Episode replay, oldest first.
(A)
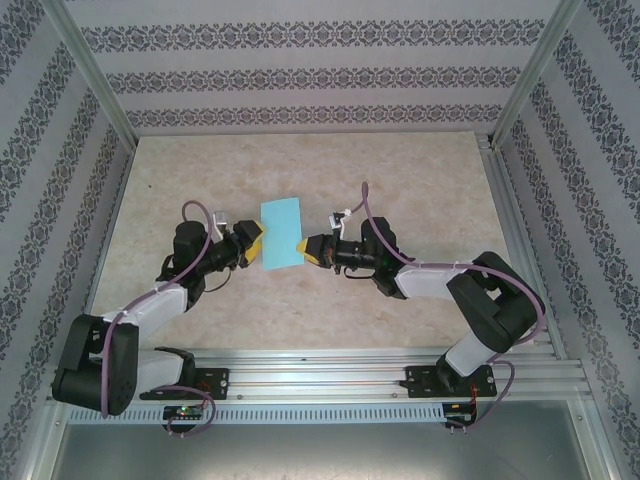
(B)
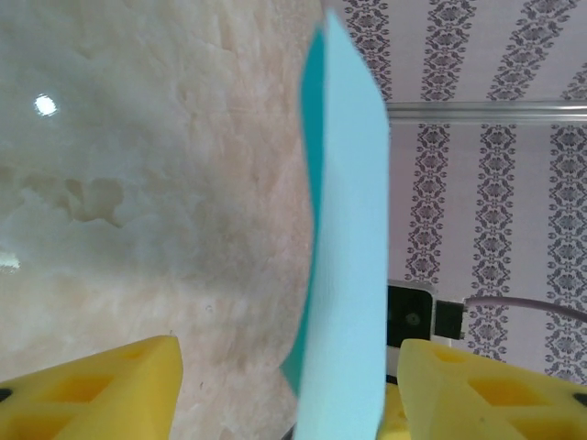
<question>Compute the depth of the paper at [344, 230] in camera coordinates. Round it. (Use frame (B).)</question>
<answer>approx. 4 inches</answer>
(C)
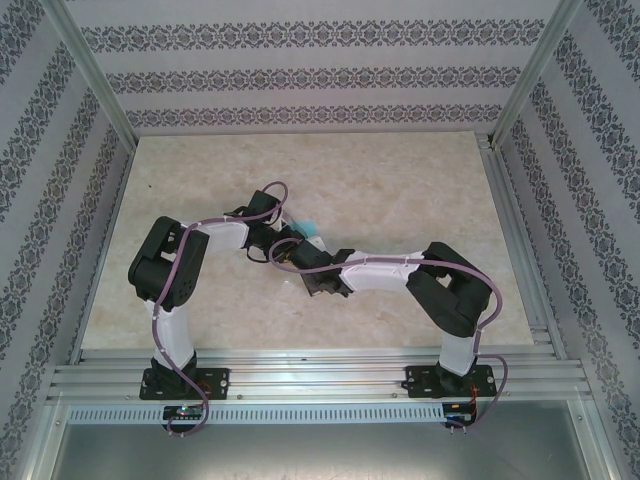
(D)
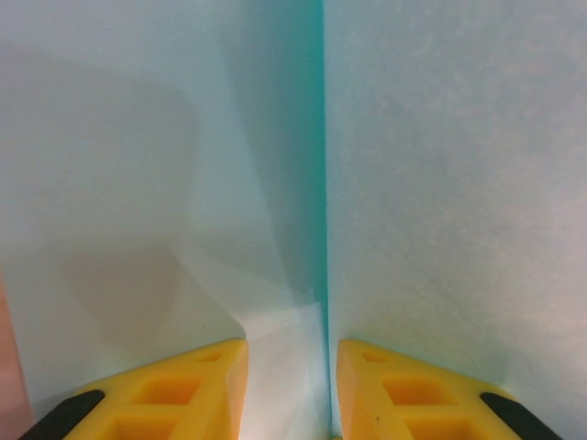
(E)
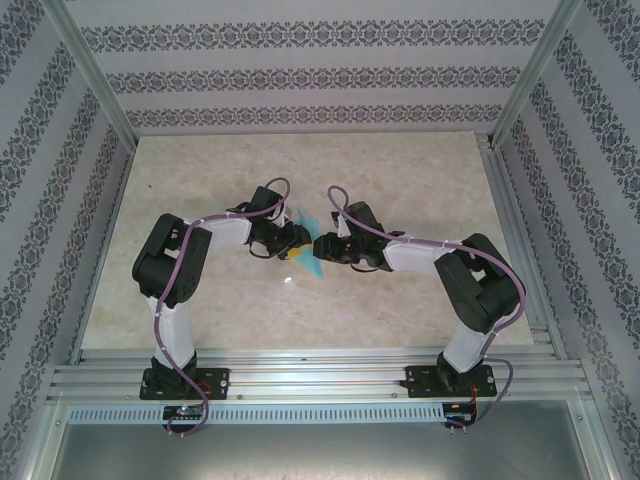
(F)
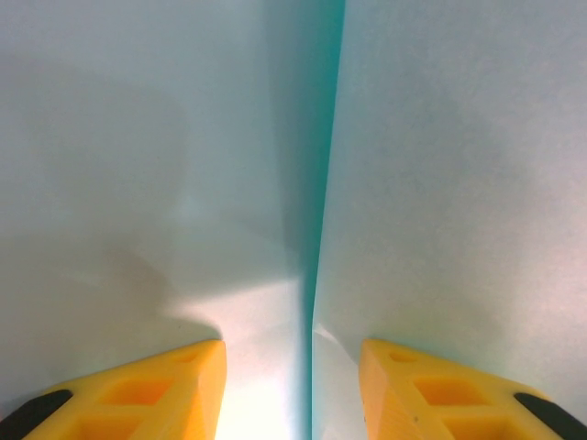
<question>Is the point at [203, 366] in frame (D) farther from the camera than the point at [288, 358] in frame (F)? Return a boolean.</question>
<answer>false</answer>
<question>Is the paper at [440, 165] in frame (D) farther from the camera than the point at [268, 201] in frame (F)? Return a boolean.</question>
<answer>false</answer>
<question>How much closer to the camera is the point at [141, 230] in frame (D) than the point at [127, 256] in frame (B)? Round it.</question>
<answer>7 inches</answer>
